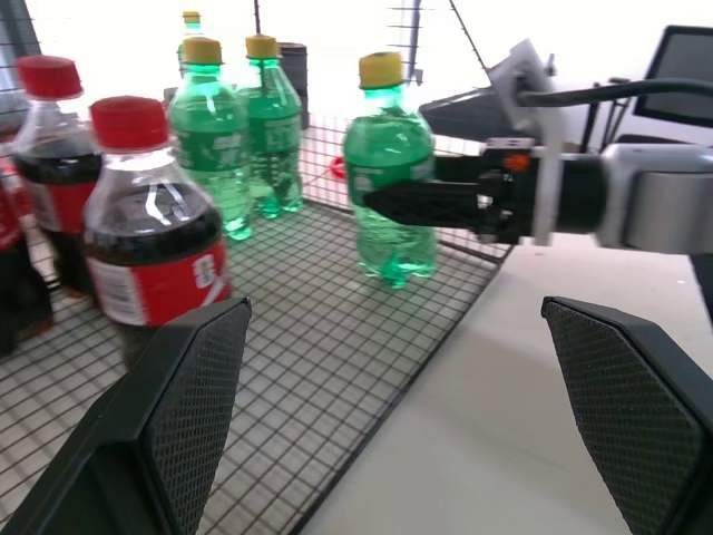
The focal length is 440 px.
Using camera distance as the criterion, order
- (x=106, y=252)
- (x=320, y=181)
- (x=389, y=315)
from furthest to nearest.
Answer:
1. (x=320, y=181)
2. (x=389, y=315)
3. (x=106, y=252)

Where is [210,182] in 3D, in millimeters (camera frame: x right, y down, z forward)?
(-118, -70, 355)

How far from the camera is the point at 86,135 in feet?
0.843

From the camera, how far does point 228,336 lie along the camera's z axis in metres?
0.091

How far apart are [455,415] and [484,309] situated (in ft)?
0.358

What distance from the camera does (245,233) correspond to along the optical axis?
40.6cm

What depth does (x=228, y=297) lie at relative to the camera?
0.234 meters

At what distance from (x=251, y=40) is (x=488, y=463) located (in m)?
0.367

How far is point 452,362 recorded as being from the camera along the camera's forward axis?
0.291 meters

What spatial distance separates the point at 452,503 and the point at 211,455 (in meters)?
0.170

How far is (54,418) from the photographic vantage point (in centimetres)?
24.0

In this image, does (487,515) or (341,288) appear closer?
(487,515)

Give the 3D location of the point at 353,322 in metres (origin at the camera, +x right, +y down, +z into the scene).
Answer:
(-0.002, 0.039, 0.321)

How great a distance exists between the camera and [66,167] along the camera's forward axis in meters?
0.254

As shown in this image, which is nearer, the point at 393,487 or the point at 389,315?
the point at 393,487

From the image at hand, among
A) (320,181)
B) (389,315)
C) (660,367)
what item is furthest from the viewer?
(320,181)

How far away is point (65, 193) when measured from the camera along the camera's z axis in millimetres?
260

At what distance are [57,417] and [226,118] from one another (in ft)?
0.759

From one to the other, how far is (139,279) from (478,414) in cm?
19.5

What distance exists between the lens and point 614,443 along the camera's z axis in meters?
0.075

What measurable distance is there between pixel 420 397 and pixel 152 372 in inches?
8.65

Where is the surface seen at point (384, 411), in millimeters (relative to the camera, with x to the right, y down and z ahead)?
(16, 83, 255)
